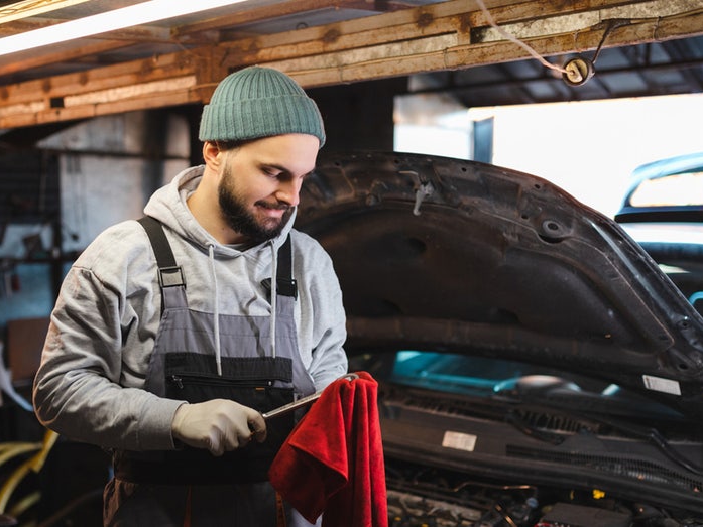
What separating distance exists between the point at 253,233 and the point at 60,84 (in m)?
2.40

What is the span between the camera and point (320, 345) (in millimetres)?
1972

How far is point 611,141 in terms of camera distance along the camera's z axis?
9.88 m

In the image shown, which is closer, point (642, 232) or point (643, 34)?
point (643, 34)

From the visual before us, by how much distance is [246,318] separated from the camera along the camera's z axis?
71.1 inches

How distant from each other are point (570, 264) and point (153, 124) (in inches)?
226

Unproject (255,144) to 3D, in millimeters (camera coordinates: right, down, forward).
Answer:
(-212, -263, 1717)

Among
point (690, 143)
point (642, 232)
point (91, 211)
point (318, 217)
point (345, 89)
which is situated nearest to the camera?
point (318, 217)

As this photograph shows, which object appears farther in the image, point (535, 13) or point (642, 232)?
point (642, 232)

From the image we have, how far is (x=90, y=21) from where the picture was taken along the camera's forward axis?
182 cm

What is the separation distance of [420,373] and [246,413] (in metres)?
2.22

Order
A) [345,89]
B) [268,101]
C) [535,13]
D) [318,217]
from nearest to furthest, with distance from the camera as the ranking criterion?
1. [268,101]
2. [535,13]
3. [318,217]
4. [345,89]

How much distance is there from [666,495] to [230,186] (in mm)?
1768

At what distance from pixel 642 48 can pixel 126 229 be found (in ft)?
21.2

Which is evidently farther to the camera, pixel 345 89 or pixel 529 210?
pixel 345 89

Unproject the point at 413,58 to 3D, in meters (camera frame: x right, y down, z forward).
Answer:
(0.18, -0.61, 2.36)

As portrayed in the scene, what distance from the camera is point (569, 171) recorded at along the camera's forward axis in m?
10.2

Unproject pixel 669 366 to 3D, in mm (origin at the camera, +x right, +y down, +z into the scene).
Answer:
(1032, 335, 2597)

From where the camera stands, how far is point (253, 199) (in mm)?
1738

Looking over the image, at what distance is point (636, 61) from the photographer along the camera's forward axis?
7.10m

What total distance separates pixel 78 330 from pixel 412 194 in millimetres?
1241

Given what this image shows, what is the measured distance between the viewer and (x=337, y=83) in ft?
8.47

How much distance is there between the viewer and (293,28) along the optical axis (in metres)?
3.05
